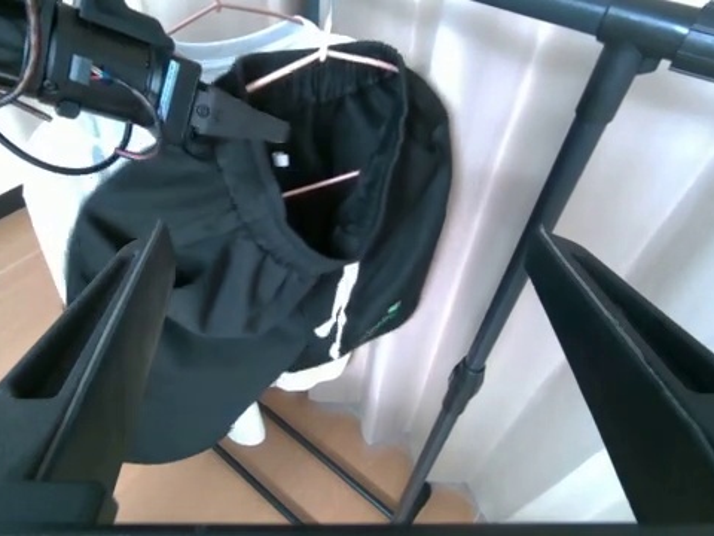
Question: Point (476, 484) nearer to the lens than point (527, 402)? Write 1 for yes and 0 for no.
Answer: 0

Question: What's the length of the vector from point (476, 484) to point (527, 402)? Answer in a sentence.
Answer: The actual distance between point (476, 484) and point (527, 402) is close to 40.7 centimeters.

Question: Distance of point (259, 454) from camera < 250 centimeters? Write 1 for yes and 0 for no.
Answer: 1

Question: From this vantage point, how far off is point (568, 323)? Answer in a sentence.
Answer: Point (568, 323) lies at roughly 14.6 centimeters from the camera.

